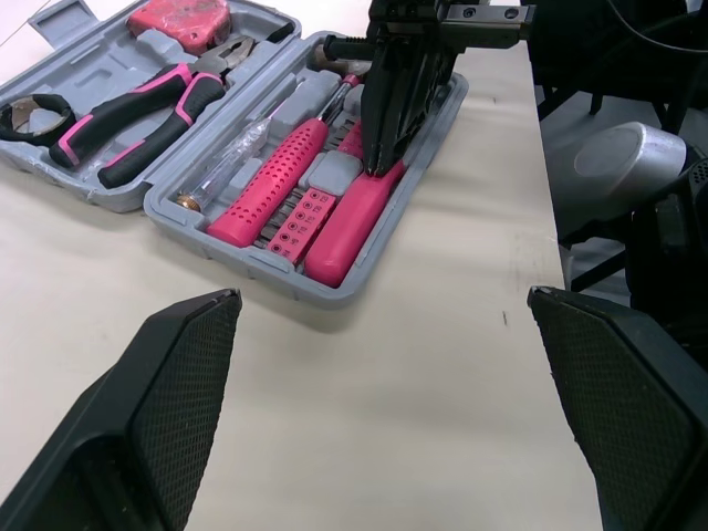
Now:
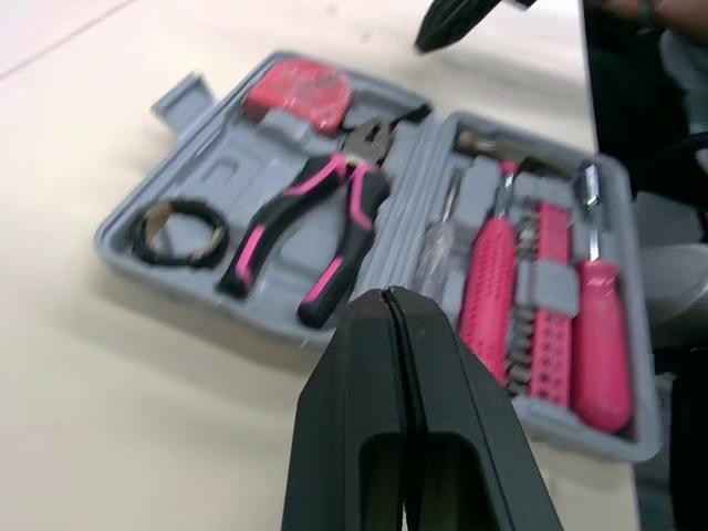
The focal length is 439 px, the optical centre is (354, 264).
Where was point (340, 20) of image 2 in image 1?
out of view
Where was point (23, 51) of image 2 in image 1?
out of view
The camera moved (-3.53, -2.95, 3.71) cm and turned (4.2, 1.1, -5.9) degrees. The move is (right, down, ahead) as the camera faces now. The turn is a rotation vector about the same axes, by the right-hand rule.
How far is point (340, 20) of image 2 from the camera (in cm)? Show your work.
Match in image 1: out of view, so can't triangulate
Depth ≈ 37.4 cm
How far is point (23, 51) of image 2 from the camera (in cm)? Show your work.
Match in image 1: out of view, so can't triangulate
Depth ≈ 28.0 cm
